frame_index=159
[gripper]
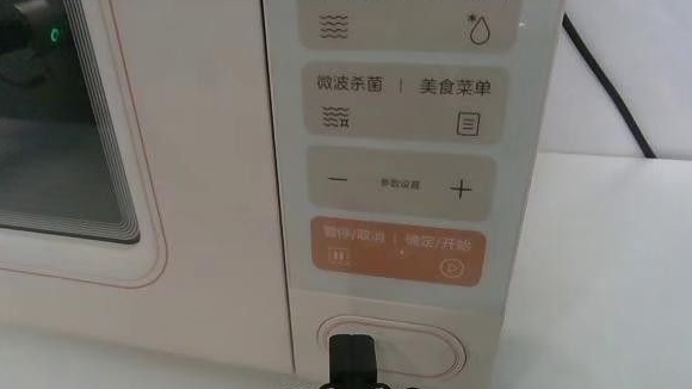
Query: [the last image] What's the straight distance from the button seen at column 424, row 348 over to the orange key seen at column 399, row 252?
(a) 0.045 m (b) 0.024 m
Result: a
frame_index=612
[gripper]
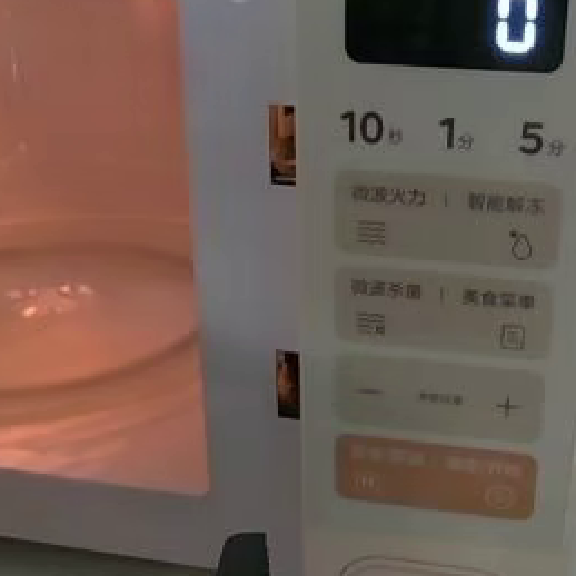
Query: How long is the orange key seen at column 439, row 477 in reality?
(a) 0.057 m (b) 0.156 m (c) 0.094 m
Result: a
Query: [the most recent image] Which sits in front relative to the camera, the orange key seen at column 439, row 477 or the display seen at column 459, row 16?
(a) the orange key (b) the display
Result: b
